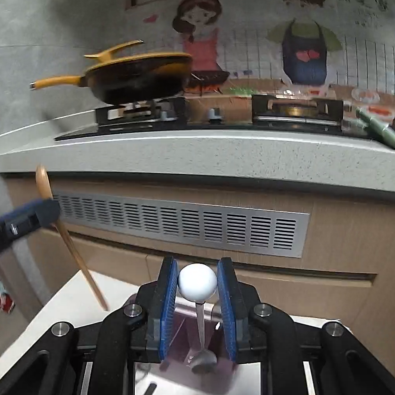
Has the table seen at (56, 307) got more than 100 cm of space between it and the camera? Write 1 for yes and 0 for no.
0
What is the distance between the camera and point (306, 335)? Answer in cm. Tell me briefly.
Approximately 6.5 cm.
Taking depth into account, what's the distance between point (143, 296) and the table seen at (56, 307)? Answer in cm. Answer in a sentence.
It comes to 50.4 cm.
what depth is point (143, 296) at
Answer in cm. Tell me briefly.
Depth: 9.1 cm.
